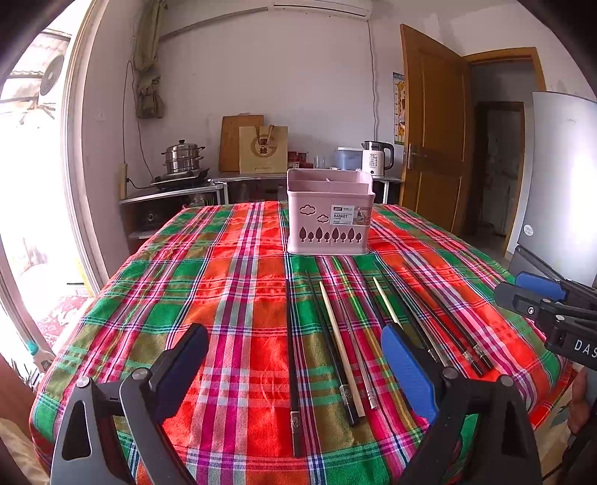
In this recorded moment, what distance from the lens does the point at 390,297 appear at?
285 millimetres

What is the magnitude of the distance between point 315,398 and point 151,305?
0.773 feet

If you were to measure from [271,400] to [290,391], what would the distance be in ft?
0.061

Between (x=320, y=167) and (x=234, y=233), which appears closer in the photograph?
(x=234, y=233)

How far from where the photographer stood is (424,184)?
4.518 ft

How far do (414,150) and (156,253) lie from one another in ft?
5.036

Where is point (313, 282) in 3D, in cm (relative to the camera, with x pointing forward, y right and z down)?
(31.9, 2.6, 2.9)

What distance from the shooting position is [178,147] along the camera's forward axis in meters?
1.179

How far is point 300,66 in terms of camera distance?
1.272 metres

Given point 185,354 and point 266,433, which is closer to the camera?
point 185,354

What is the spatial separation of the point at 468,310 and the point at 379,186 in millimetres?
1364

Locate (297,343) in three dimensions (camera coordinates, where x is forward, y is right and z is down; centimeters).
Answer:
(22.1, 0.2, 8.3)

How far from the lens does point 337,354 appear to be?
0.206 meters

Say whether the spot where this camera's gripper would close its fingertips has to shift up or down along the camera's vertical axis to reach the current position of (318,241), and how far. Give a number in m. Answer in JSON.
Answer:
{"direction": "up", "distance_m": 0.068}

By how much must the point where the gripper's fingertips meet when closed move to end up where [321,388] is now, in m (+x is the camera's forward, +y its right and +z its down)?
(0.042, 0.022, 0.073)

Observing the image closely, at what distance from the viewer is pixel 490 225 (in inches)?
105.80

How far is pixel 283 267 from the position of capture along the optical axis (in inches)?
13.88

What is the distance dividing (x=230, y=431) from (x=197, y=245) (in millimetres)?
361

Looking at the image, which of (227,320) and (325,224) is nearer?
(227,320)

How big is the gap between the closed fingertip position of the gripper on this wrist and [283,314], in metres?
0.133

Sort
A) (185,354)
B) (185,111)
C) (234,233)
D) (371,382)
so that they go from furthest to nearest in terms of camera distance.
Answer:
(185,111)
(234,233)
(371,382)
(185,354)

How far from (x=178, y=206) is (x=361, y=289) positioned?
1.396m

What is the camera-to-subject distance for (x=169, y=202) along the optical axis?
51.73 inches

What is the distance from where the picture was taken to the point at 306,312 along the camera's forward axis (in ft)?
0.864

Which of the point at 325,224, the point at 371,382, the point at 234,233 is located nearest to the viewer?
the point at 371,382

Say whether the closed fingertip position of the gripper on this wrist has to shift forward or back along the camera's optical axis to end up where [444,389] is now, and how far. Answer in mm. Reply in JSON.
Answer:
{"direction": "back", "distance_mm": 73}

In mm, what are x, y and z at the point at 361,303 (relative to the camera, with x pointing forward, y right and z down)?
(275, 82, 53)
